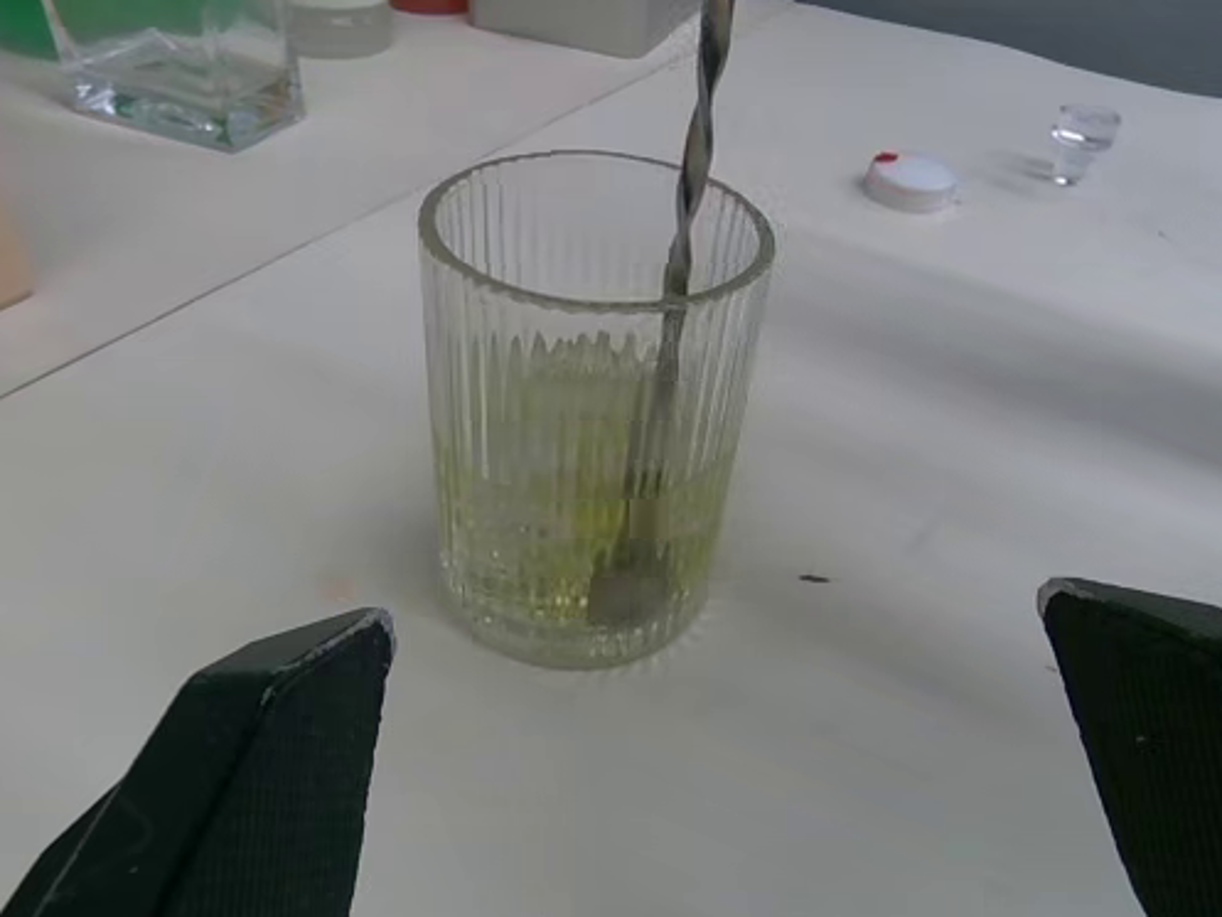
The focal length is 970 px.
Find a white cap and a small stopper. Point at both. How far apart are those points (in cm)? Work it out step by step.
White cap: pixel (908, 180), depth ≈ 41.4 cm
Small stopper: pixel (1078, 136), depth ≈ 44.3 cm
Difference across the image ≈ 9.3 cm
Depth difference = 44.3 - 41.4 = 2.9 cm
Straight-line distance = √(difference across the image² + depth difference²) = √(9.3² + 2.9²) = 9.7 cm
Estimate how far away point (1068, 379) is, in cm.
32.9
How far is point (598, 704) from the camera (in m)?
0.215
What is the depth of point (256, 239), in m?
0.359
